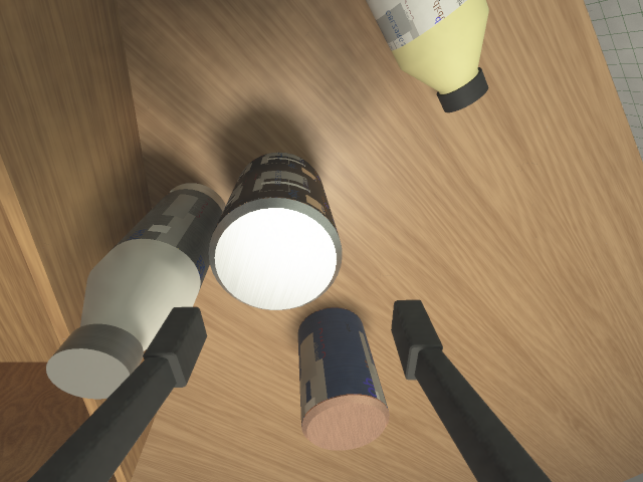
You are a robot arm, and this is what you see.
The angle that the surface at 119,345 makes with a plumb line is 0 degrees.
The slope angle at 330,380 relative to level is 90 degrees.
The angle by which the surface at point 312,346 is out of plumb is 0 degrees.
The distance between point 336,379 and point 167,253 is 16.6 centimeters.
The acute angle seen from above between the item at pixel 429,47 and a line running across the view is 54 degrees.
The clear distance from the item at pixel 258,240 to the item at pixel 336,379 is 9.6 centimeters.
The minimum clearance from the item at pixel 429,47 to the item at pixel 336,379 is 20.6 centimeters.
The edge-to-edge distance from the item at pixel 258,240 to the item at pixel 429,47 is 9.0 centimeters.
